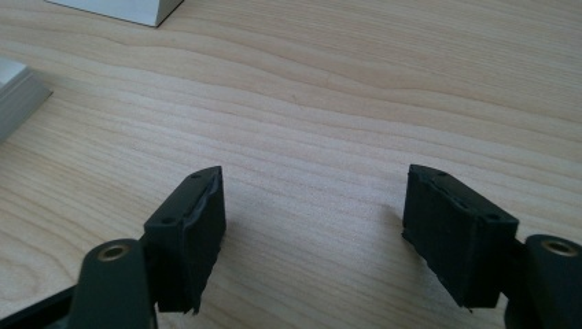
Query: Work out how far pixel (x=51, y=141) is from the camera's viewpoint.
A: 12.4 centimeters B: 6.8 centimeters
Result: A
Query: Work out how far pixel (x=398, y=59) is from the camera's viewpoint.
A: 10.5 centimeters B: 21.3 centimeters C: 30.3 centimeters D: 15.0 centimeters
Result: D
Query: Work out how far pixel (x=95, y=102) is from the camera's viewpoint.
A: 27.8 centimeters B: 13.5 centimeters
Result: B
Query: Work out how far pixel (x=430, y=76) is from the camera's viewpoint.
A: 24.8 centimeters B: 42.7 centimeters C: 8.3 centimeters D: 14.4 centimeters
Result: D
Query: Work out how far pixel (x=74, y=236) is from the camera's viewpoint.
A: 2.3 centimeters B: 1.1 centimeters C: 10.3 centimeters D: 4.9 centimeters
Result: C
Query: Work out how far pixel (x=523, y=23) is from the camera's viewpoint.
A: 16.5 centimeters B: 11.0 centimeters
Result: A
